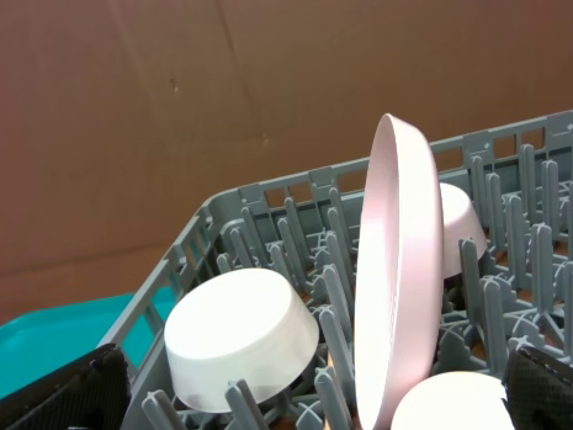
How far into the scene is the cup at x=450, y=413, counting from the camera? Tell me briefly.

The cup at x=450, y=413 has a depth from the camera of 5.8 inches.

So is the cup at x=450, y=413 left of the fingers, or right of them? Tell me briefly.

Measured against the claw, the cup at x=450, y=413 lies right.

